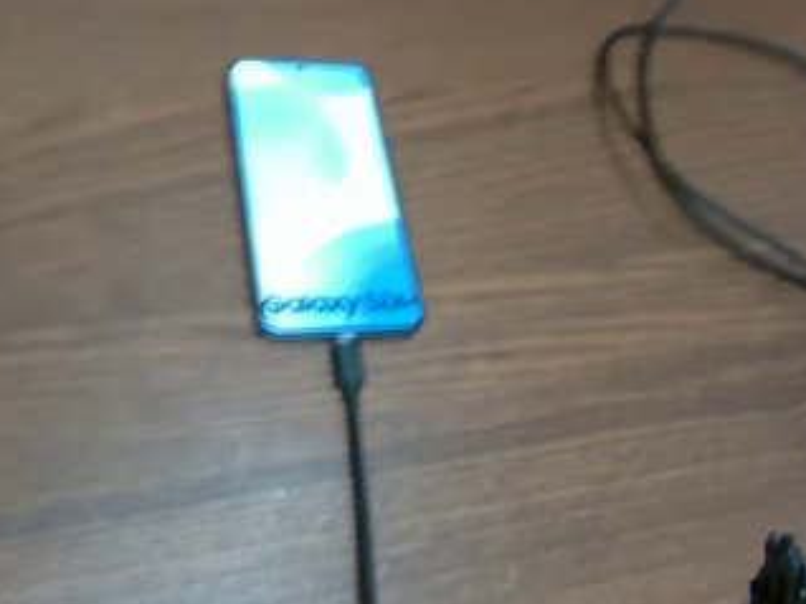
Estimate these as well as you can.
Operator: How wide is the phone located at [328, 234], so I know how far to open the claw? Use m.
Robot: 0.074m
